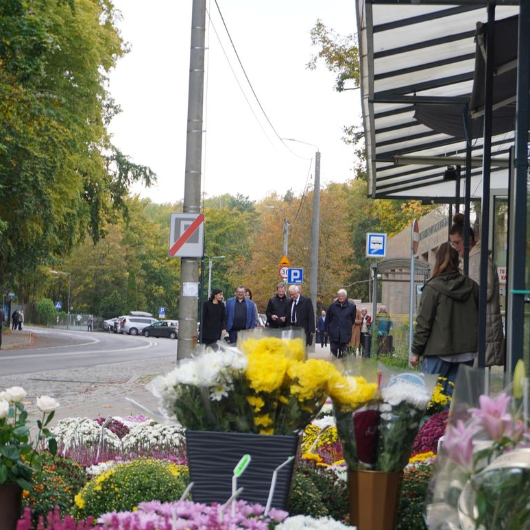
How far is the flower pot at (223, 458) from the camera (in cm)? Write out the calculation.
Edges: (187, 465), (294, 469)
Actual span ≈ 36.6 cm
Apparent span = √((294 - 187)² + (469 - 465)²) = 107 px
Focal length ≈ 980 px
Distance = focal length · actual span / apparent span = 980 · 36.6 / 107 = 335.2 cm
